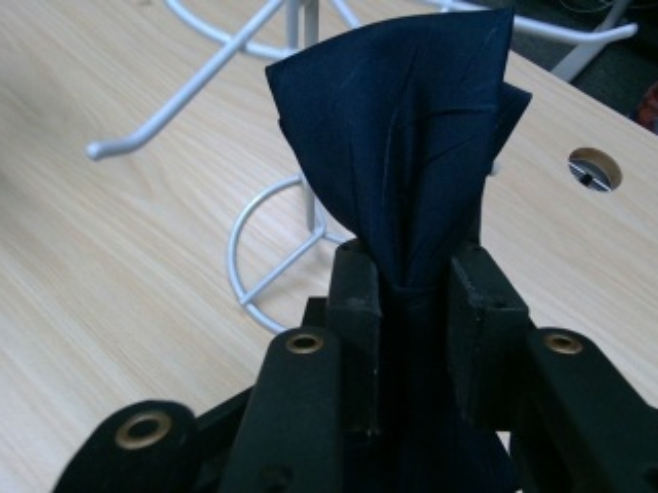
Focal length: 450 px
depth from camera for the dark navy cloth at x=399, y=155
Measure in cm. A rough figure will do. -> I'd estimate 9 cm.
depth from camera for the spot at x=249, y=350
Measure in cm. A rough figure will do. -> I'd estimate 29 cm.
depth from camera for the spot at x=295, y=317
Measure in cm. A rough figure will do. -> I'd estimate 31 cm.
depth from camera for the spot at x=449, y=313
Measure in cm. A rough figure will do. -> I'd estimate 9 cm.
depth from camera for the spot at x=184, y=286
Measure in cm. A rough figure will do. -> I'd estimate 31 cm.
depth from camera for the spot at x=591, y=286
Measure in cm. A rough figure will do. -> I'd estimate 32 cm.
